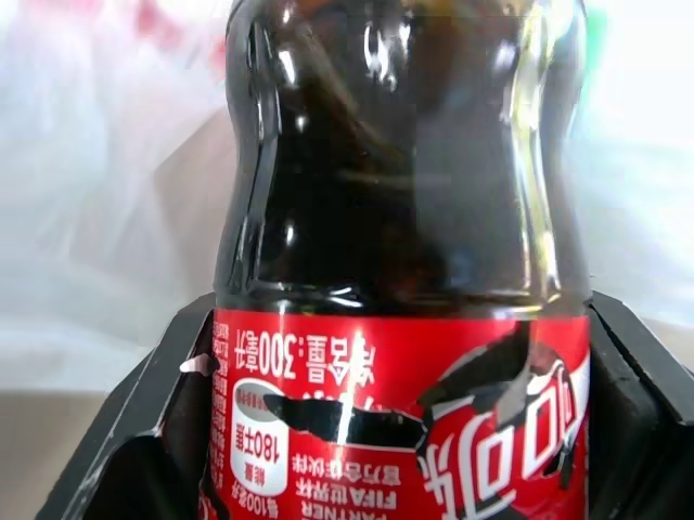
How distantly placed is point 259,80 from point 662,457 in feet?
0.260

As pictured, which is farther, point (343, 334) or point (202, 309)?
point (202, 309)

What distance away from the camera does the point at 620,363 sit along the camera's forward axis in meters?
0.065

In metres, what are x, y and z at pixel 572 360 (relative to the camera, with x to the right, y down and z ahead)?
(0.033, 0.014, 0.061)

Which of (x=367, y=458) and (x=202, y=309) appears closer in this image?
(x=367, y=458)

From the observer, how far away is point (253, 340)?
0.196ft

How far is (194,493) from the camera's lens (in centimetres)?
6.6

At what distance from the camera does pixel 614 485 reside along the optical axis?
6.2cm

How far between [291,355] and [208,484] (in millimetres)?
27

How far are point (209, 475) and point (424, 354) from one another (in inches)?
1.52

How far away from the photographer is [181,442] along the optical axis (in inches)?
2.46

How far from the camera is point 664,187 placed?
172 millimetres

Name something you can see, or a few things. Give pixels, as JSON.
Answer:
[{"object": "dark cola bottle", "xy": [401, 216]}]

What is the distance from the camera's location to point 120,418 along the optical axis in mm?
60

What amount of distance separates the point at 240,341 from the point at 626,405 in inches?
2.18

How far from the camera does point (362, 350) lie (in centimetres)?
5.6

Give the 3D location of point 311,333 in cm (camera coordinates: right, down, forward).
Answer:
(-0.4, 1.0, 5.7)
